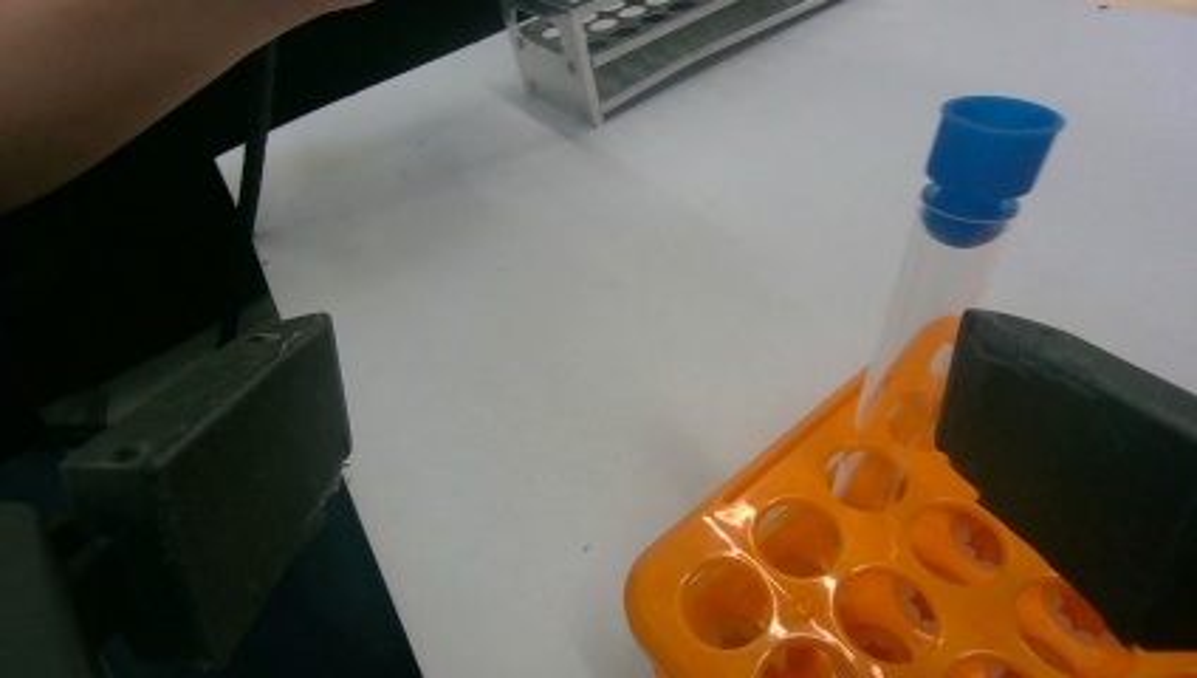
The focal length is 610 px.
What is the real-world size of the blue cap seen at (995, 137) at its longest in mm?
22 mm
how far away is the blue cap seen at (995, 137) from the camera in this shot
[1] 88 mm
[2] 11 mm
[3] 44 mm
[4] 22 mm
1
